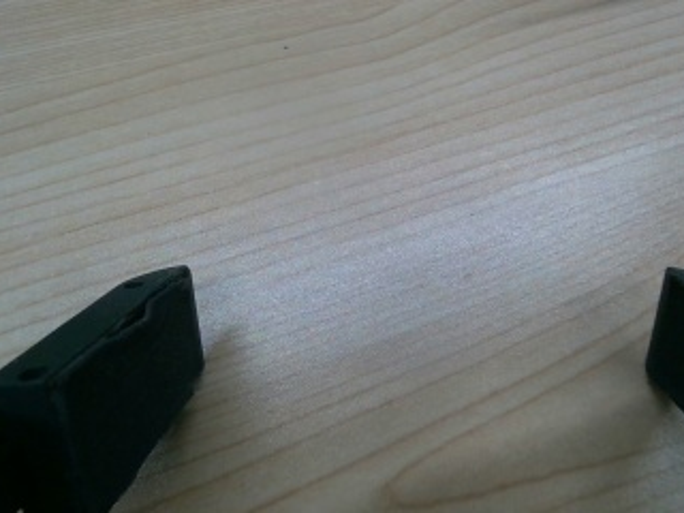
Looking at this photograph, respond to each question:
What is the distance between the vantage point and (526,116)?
12.4 cm

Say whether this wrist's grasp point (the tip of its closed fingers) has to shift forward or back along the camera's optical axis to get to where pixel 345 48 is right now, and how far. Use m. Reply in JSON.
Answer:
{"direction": "forward", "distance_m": 0.027}

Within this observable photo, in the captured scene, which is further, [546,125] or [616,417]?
[546,125]

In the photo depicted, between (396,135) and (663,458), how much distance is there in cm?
9.5

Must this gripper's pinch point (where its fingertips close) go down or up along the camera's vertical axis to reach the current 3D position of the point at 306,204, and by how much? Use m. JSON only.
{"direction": "up", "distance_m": 0.021}

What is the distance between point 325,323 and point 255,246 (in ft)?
0.09

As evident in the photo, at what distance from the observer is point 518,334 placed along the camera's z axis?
0.10 meters

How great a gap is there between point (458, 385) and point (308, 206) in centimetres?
5.5

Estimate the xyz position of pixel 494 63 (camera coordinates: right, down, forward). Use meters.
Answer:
(0.045, -0.057, 0.134)

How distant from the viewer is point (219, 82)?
13.6 centimetres

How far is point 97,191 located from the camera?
122 mm

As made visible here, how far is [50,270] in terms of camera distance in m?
0.11

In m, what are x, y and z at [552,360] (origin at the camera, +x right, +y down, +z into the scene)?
(0.045, 0.022, 0.095)

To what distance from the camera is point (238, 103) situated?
132 mm

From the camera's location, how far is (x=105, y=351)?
0.06 meters

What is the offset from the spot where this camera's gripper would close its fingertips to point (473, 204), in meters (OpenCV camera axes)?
(0.014, -0.021, 0.001)

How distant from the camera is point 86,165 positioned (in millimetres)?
126

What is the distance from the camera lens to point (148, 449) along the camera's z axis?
73 mm

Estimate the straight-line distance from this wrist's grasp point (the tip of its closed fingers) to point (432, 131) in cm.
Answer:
4.3

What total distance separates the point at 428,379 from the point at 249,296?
4.4 centimetres

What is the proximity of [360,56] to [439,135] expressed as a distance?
37mm

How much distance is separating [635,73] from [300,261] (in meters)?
0.11

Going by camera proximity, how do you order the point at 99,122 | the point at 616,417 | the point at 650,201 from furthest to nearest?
the point at 99,122 > the point at 650,201 > the point at 616,417

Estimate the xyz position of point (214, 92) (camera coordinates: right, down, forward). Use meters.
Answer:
(-0.036, -0.046, 0.134)

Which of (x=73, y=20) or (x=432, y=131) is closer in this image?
(x=432, y=131)

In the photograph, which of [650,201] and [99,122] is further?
[99,122]

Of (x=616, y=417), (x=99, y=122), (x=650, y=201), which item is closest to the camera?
(x=616, y=417)
